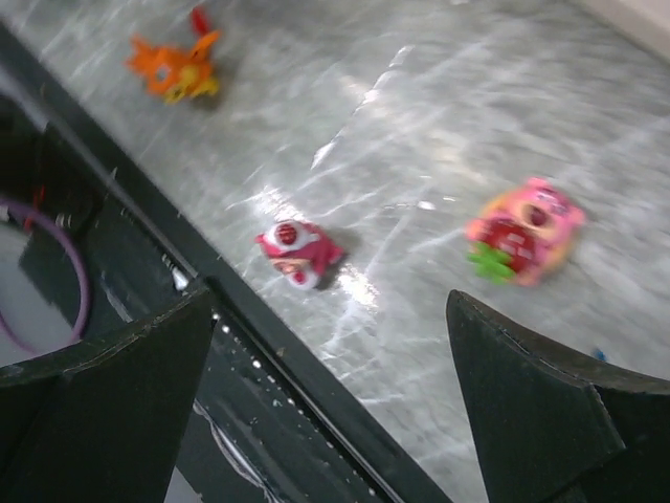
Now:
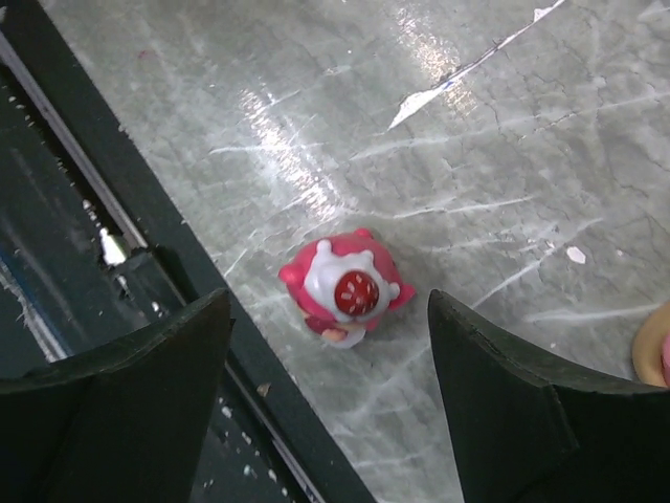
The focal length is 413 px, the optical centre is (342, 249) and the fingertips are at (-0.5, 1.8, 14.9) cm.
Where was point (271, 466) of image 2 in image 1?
[290, 396]
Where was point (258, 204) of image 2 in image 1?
[254, 230]
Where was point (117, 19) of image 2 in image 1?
[171, 157]
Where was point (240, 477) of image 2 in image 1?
[271, 409]
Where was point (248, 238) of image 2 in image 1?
[252, 250]
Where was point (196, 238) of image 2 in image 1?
[224, 260]
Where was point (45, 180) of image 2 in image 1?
[141, 251]
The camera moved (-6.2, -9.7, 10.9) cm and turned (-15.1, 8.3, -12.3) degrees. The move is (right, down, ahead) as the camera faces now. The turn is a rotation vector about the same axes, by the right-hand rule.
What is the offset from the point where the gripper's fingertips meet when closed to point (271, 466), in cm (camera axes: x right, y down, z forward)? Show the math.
Same point in image 1: (290, 396)
Lens distortion: small
With the camera's turn undone = (290, 396) rotated by (15.1, -8.3, 12.3) degrees = (214, 265)
Shift in y = 265 - 466 = -201 px
Pixels from centre = 265 - 249 = 16 px
Depth = (focal length · move down - pixels from centre · move ahead) / shift = (413 · (-9.7) - 16 · 10.9) / (-201) = (-4006.1 - 174.4) / (-201) = -4180.5 / (-201) = 20.8 cm
Right of the camera ≈ -3.6 cm
Down from the camera ≈ 11.1 cm
From the fingertips = (right, down, depth) - fingertips = (-3.6, 11.1, 20.8) - (-0.5, 1.8, 14.9) = (-3.1, 9.3, 5.9) cm
Between the fingers? no
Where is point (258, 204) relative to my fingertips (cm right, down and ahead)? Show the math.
Same point in image 1: (254, 230)
Lens distortion: small
With the camera's turn undone = (254, 230) rotated by (15.1, -8.3, 12.3) degrees = (201, 87)
Shift in y = 87 - 204 = -117 px
Pixels from centre = 87 - 249 = -162 px
Depth = (focal length · move down - pixels from centre · move ahead) / shift = (413 · (-9.7) - (-162) · 10.9) / (-117) = (-4006.1 - (-1765.8)) / (-117) = -2240.3 / (-117) = 19.1 cm
Right of the camera = (x - centre x) · depth / focal length = (258 - 342) · 19.1 / 413 = -3.9 cm
Down from the camera = (y - centre y) · depth / focal length = (204 - 249) · 19.1 / 413 = -2.1 cm
From the fingertips = (right, down, depth) - fingertips = (-3.9, -2.1, 19.1) - (-0.5, 1.8, 14.9) = (-3.4, -3.9, 4.2) cm
Between the fingers? no
